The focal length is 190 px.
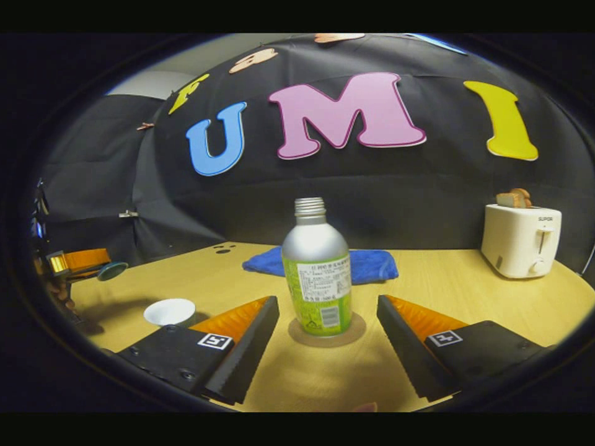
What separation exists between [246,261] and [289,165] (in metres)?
0.295

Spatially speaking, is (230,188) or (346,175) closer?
(346,175)

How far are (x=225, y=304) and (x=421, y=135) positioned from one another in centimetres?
53.8

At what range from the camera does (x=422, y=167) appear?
1.078 feet

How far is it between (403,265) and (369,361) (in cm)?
25.5

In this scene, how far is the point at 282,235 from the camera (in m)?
0.582

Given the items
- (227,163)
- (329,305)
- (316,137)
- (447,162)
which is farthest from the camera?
(227,163)

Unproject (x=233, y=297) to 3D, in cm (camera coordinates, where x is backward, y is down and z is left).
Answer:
(-28.4, 14.0, 11.4)

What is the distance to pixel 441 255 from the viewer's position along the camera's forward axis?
318 mm

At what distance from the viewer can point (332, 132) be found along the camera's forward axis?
39.2cm

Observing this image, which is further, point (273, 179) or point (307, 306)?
point (273, 179)

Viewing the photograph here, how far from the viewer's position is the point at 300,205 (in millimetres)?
165

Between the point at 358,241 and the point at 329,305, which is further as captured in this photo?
the point at 358,241

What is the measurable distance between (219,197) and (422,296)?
0.675 m

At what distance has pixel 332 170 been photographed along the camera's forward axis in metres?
0.434

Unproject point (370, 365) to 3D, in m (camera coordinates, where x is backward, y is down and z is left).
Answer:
(-0.111, 0.149, -0.062)

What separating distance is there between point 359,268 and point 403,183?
0.241 metres

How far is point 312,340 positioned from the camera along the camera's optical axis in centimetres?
16.4

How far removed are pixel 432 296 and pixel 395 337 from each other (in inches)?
6.97

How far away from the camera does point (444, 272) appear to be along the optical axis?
0.246m

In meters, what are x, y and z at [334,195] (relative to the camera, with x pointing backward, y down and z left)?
(-0.456, -0.078, -0.090)

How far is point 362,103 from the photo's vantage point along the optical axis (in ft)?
1.077

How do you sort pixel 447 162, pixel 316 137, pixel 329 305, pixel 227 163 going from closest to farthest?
pixel 329 305, pixel 447 162, pixel 316 137, pixel 227 163
